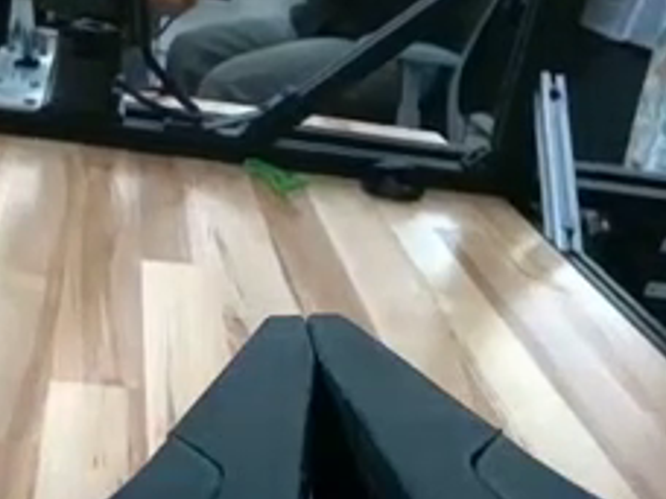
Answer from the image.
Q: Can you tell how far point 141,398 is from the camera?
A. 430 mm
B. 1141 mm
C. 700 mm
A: A.
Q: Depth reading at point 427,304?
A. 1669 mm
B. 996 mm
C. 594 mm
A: C.
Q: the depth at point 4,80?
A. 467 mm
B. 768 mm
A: B.
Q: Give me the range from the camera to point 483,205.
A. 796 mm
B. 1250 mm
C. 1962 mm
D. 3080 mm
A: A.
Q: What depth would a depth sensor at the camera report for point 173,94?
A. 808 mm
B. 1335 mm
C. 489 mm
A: A.
